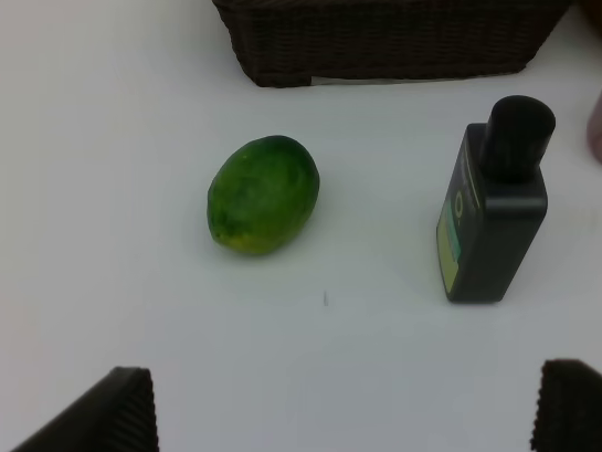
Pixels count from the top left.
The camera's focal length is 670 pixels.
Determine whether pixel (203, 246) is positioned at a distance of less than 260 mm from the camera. no
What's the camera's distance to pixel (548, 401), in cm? Roughly 11.4 cm.
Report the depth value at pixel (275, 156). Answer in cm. 40.8 cm from the camera.
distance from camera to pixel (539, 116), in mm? 325 mm, roughly.
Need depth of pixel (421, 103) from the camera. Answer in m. Estimated at 0.531 m.
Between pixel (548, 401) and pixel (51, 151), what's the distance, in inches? It comes to 17.4 in.
